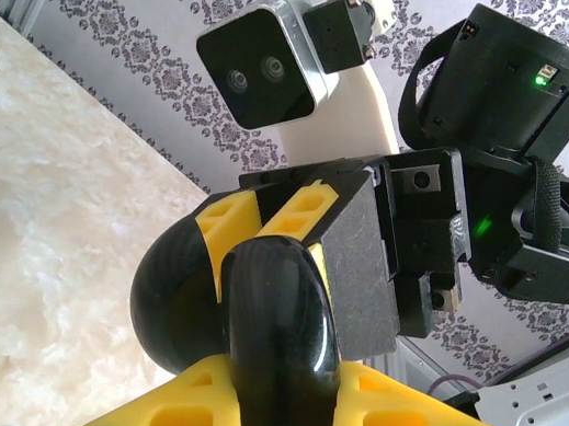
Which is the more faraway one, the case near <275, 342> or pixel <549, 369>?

Pixel <549, 369>.

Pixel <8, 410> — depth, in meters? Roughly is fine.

0.29 meters from the camera.

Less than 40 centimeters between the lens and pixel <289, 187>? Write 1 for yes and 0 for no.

1

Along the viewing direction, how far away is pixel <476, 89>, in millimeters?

Looks like 194 millimeters.

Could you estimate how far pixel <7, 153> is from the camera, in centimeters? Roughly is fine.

It's about 44 centimeters away.

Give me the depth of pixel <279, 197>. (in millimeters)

Roughly 170 millimeters.

